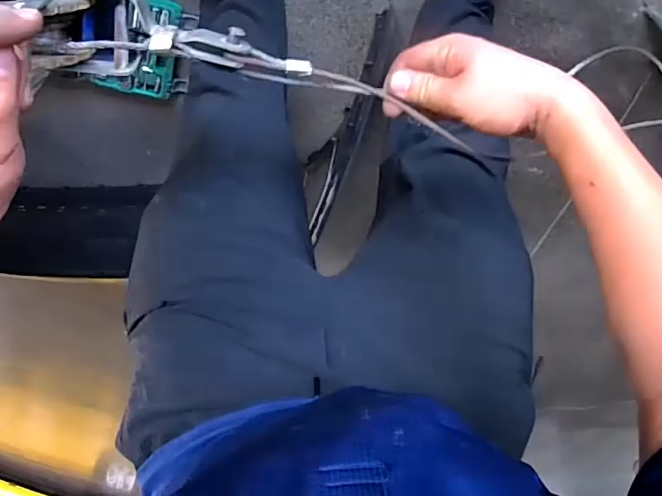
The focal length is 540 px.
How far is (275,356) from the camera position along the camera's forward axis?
461 mm

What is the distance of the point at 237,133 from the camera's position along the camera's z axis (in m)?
0.629

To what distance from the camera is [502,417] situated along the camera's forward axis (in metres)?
0.492

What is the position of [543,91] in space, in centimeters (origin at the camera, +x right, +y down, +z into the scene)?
(15.3, -10.9, 35.2)

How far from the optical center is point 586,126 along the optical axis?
33.6cm

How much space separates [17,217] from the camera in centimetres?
139.8

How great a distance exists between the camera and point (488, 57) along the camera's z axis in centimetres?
36.8

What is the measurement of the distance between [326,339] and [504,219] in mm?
279

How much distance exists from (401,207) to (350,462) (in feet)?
1.440

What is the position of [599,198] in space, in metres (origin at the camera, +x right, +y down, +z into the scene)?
(0.182, -0.031, 0.331)

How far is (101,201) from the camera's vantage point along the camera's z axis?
4.641 ft

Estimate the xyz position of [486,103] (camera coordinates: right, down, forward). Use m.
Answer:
(0.113, -0.102, 0.367)

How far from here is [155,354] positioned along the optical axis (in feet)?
1.594

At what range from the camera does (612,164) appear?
32.5 centimetres
